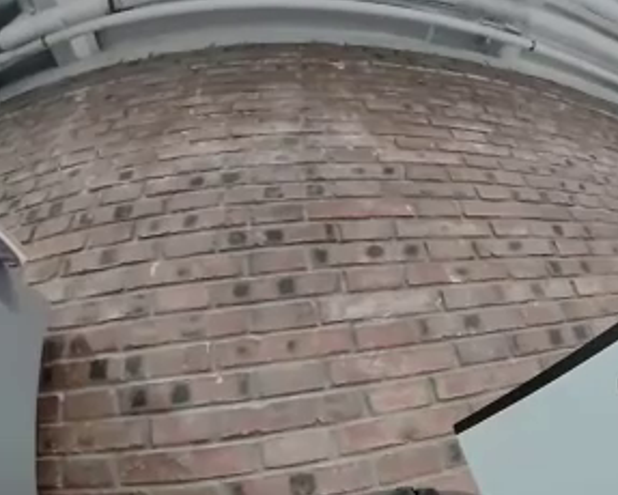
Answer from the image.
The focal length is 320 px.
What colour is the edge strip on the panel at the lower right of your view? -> The edge strip is black.
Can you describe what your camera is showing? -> I see a weathered brick wall with dark spots, pale pipe-like shapes along the top, and pale smooth surfaces at the lower left and lower right.
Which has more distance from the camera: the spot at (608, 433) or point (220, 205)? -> point (220, 205)
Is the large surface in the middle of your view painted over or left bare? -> Left bare
